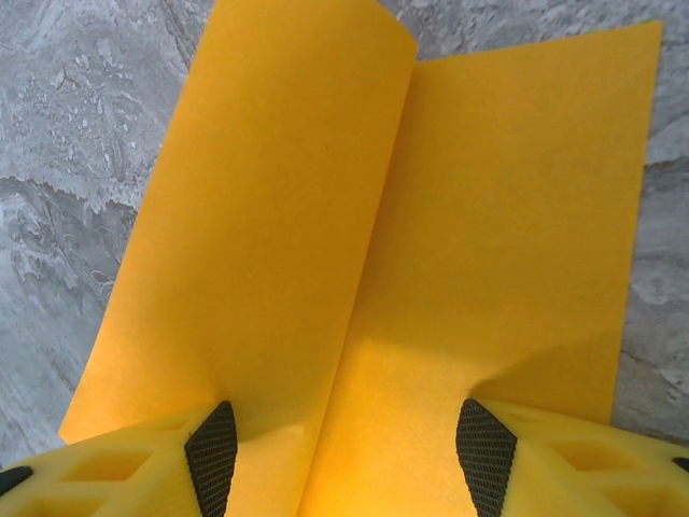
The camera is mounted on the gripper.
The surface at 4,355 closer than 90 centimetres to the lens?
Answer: yes
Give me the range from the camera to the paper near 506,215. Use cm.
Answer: 8
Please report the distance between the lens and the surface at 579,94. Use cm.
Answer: 7
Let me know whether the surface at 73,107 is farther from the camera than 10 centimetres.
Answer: yes
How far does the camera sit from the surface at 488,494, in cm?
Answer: 8
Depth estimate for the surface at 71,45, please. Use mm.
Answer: 157
